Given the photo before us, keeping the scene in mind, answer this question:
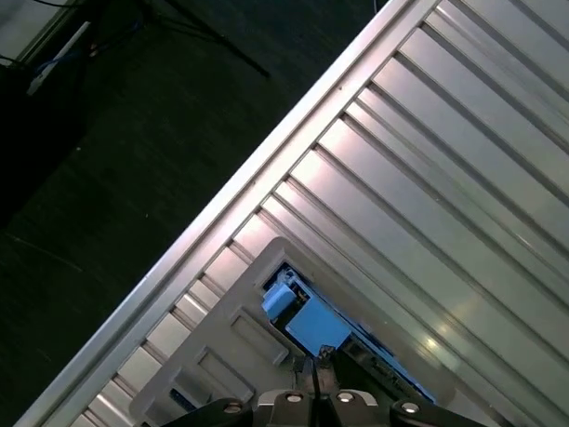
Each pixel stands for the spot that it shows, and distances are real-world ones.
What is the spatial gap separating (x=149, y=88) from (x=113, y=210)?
39.8 centimetres

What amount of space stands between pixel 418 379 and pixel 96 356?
0.958 feet

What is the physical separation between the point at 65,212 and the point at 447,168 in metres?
1.147

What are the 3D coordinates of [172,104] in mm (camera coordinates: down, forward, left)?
(-342, 1161, 352)

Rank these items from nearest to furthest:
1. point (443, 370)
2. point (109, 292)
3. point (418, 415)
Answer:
point (418, 415), point (443, 370), point (109, 292)

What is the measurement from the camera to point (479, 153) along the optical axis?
1.123ft

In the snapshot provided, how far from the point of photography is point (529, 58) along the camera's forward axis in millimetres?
347

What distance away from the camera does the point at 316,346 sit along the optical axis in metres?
0.178

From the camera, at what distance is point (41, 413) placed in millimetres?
325

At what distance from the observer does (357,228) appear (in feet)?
1.112

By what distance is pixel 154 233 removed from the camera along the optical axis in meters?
1.130

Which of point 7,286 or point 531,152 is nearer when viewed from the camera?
point 531,152

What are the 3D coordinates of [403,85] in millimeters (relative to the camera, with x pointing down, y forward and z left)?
(-122, 347, -112)

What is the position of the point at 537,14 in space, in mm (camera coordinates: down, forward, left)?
(-192, 349, -244)

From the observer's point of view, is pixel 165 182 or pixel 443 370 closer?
pixel 443 370

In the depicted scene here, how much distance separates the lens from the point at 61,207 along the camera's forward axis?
1.135 meters

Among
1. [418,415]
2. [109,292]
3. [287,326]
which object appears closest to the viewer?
[418,415]

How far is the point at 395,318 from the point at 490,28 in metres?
0.291

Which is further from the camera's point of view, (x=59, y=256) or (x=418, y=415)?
(x=59, y=256)

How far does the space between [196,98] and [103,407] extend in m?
1.000

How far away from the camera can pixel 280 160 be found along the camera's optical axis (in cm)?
34.4

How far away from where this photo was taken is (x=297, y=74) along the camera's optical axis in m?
1.171

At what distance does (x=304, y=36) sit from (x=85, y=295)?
3.482 ft
